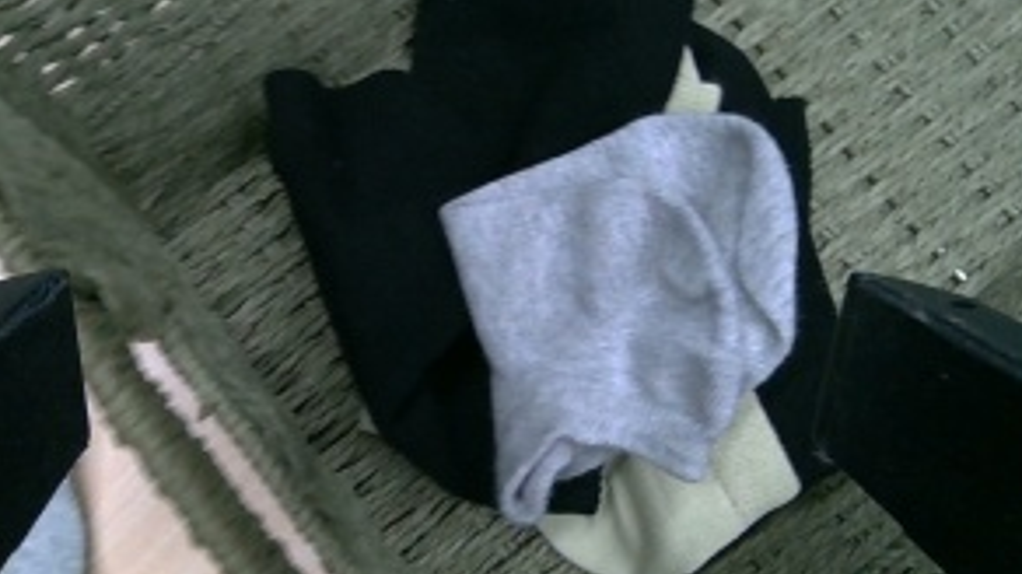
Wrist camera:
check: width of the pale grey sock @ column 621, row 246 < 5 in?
Yes.

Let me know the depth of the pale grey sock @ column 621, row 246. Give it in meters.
Approximately 0.179 m.

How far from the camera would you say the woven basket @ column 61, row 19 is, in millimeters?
Roughly 194 mm.

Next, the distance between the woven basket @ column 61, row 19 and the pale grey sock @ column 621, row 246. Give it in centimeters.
~15.2 cm

